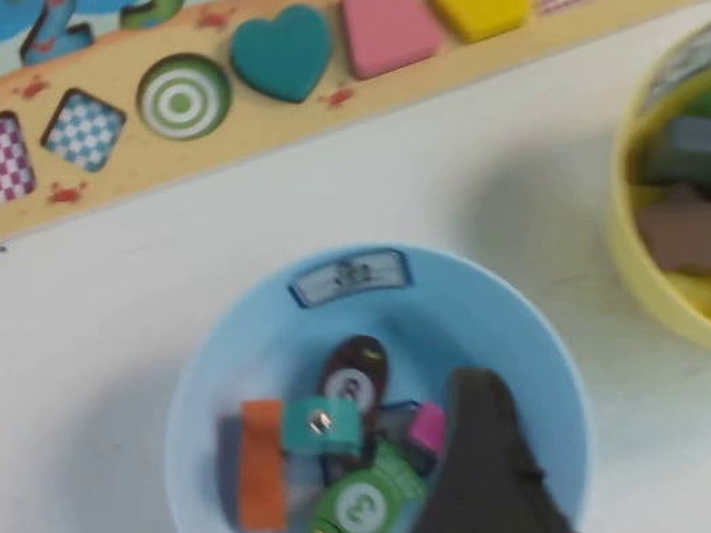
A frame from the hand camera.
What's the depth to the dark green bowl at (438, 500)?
not visible
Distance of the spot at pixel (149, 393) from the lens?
0.27 metres
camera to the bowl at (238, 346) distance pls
0.26 metres
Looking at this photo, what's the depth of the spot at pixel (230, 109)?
0.30 metres
